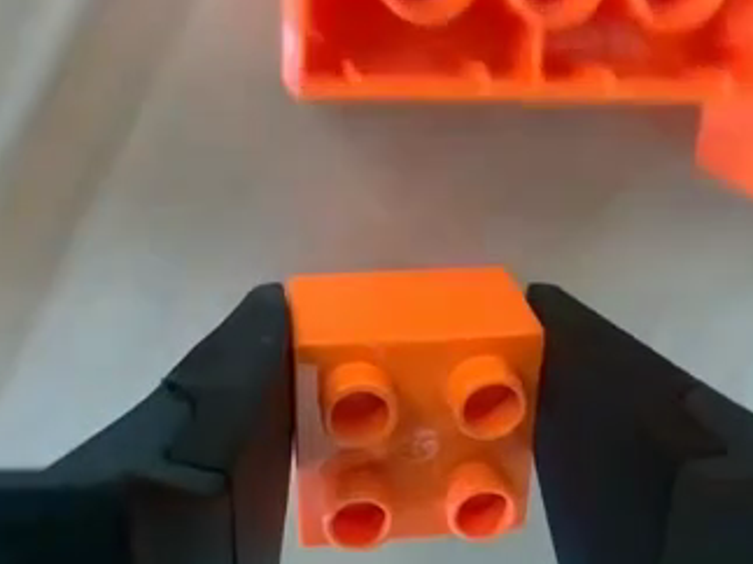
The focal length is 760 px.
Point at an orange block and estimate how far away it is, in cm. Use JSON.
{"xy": [416, 339], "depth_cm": 9.2}
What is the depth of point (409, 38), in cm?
9.7
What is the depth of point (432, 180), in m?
0.13
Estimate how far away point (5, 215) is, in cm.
12.3
